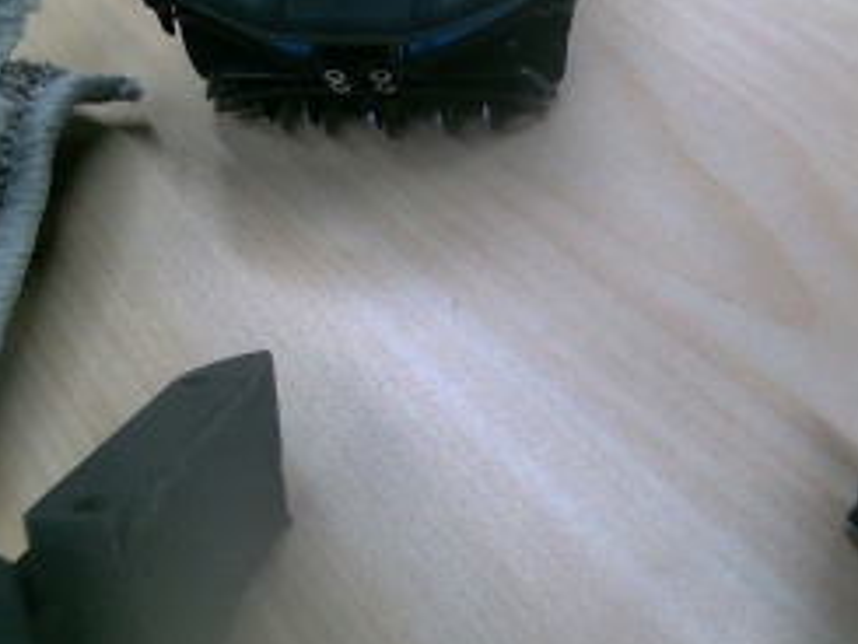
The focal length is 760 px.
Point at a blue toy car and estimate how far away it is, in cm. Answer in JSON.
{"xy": [386, 26], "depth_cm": 10.9}
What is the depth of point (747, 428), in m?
0.11
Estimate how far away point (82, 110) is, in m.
0.14
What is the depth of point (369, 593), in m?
0.10
